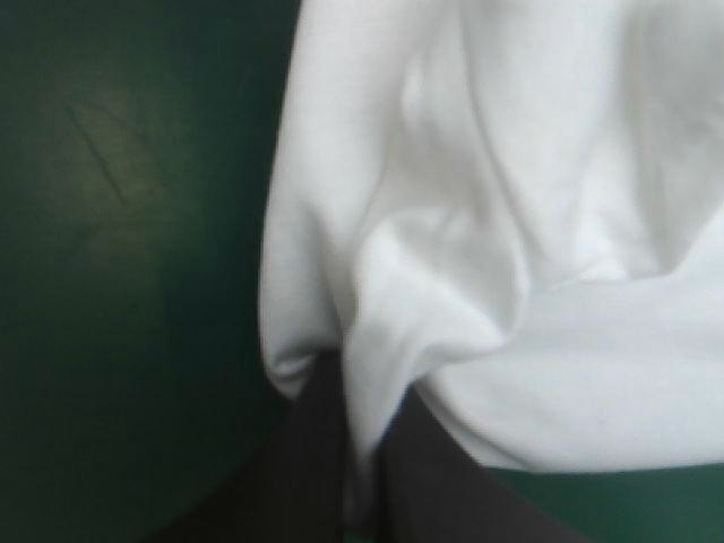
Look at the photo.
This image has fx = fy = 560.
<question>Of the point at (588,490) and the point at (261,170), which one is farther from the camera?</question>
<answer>point at (588,490)</answer>
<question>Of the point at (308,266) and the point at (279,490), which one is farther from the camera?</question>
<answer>point at (308,266)</answer>
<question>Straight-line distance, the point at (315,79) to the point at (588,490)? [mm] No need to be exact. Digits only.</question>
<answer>106</answer>
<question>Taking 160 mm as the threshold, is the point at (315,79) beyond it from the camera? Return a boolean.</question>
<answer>false</answer>
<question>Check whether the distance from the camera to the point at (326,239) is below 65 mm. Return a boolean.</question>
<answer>false</answer>
